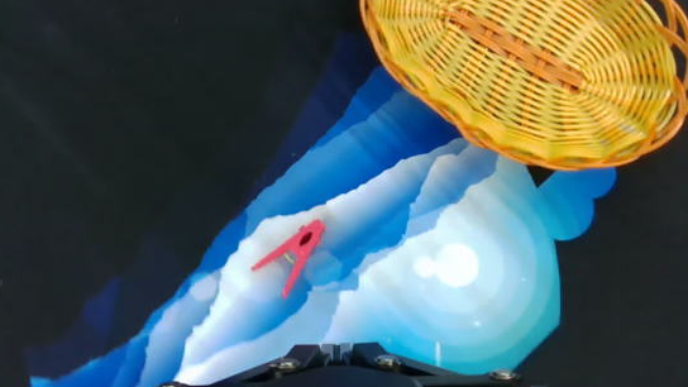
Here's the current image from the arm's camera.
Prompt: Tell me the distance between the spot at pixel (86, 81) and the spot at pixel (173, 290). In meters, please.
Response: 0.151

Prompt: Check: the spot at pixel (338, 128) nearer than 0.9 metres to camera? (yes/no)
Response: yes

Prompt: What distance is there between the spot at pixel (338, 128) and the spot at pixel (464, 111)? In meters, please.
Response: 0.083

